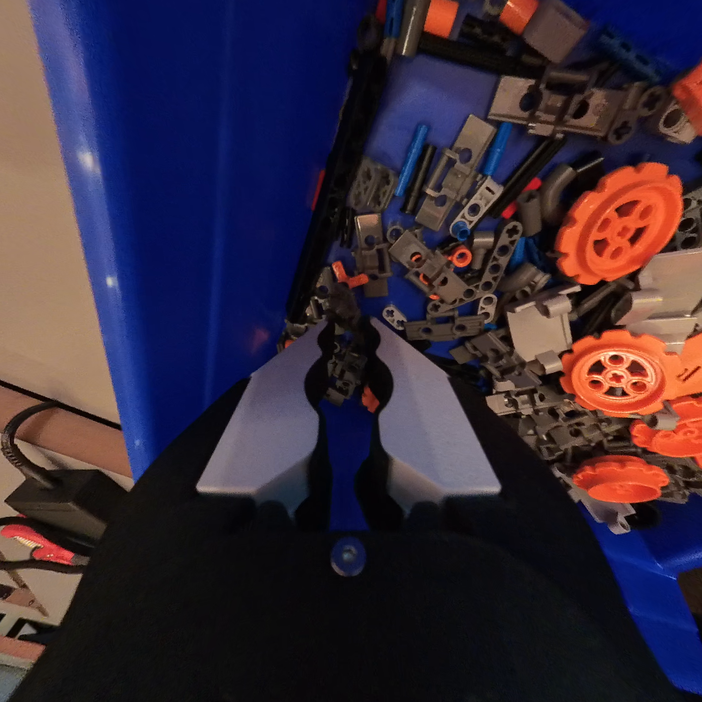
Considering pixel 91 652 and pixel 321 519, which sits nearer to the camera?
pixel 91 652

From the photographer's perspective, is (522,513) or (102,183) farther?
(522,513)

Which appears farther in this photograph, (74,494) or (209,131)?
(74,494)

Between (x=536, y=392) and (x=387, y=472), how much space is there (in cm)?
12.5

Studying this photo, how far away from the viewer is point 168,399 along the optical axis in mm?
73

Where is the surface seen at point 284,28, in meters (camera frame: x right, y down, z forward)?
(-0.013, -0.063, 0.057)

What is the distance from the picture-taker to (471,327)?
143 mm

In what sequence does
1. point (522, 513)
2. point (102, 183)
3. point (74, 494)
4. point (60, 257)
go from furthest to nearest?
point (74, 494), point (60, 257), point (522, 513), point (102, 183)

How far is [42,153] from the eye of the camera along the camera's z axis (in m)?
0.130

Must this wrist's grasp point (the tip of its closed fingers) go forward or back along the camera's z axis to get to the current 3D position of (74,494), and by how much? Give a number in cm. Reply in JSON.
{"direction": "forward", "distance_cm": 6.1}

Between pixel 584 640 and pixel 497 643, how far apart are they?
0.040ft

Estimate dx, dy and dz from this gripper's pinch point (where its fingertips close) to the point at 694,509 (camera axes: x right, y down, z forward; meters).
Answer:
(0.202, 0.109, 0.022)

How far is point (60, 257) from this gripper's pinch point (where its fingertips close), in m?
0.162

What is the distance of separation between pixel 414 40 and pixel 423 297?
90 millimetres

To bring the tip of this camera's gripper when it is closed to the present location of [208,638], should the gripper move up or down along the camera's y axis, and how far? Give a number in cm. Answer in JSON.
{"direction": "down", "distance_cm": 5.5}

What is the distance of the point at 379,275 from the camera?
0.446 ft

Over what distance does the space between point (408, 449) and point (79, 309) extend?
0.216 metres

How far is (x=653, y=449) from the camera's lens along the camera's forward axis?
0.491 ft

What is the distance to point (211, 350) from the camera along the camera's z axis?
86 millimetres

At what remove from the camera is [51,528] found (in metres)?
0.244

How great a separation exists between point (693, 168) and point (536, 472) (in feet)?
0.423

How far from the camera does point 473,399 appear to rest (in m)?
0.086

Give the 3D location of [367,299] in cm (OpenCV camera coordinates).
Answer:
(0.9, -2.7, 15.1)

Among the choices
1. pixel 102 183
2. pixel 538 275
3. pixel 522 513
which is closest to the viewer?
pixel 102 183

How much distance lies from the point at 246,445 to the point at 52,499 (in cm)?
25.1

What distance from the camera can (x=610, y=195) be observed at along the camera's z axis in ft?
0.322

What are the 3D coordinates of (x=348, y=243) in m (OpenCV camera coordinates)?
(-0.001, -0.048, 0.132)
